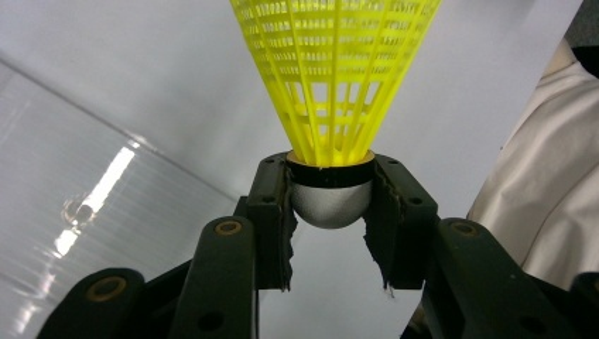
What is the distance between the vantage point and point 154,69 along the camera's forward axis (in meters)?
0.249

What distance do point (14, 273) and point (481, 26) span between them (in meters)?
0.453

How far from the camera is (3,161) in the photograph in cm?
23.3

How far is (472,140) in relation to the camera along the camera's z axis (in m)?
0.291

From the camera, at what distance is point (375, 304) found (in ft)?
0.912

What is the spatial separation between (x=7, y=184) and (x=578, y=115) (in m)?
0.525

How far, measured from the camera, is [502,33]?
295 millimetres

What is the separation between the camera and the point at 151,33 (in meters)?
0.249

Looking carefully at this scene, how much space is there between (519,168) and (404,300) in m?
0.187

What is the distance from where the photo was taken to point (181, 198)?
0.252 metres

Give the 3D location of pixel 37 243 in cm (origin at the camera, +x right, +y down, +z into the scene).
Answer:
(-20.4, 5.7, 23.6)

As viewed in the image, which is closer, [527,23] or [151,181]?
[151,181]

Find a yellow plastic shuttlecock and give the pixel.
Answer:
[335,78]

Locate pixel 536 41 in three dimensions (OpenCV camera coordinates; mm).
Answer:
(233, -127, 300)

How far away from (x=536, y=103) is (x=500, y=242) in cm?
15.8

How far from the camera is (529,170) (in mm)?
319
